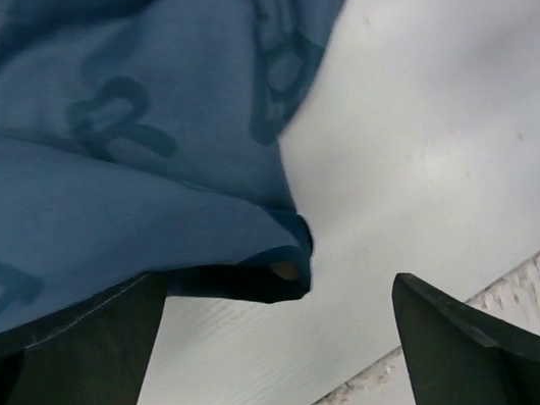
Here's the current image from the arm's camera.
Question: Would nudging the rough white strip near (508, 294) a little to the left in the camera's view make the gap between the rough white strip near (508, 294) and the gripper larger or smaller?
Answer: smaller

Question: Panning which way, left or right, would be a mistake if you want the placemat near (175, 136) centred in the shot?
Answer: right

